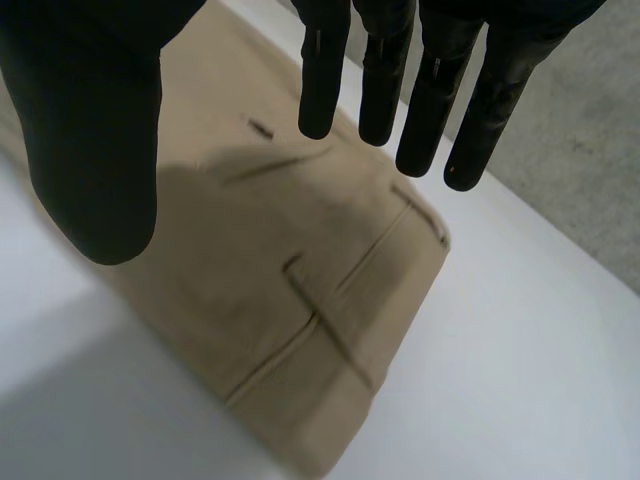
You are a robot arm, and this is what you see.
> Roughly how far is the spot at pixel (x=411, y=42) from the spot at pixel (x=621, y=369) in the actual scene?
53.2cm
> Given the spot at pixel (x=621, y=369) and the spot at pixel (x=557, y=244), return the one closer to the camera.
The spot at pixel (x=621, y=369)
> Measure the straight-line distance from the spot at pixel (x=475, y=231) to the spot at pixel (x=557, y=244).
17.7cm
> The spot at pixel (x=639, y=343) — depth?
49.8cm
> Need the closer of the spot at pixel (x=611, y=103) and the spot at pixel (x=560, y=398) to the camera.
The spot at pixel (x=560, y=398)
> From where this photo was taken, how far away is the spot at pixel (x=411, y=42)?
62.5cm
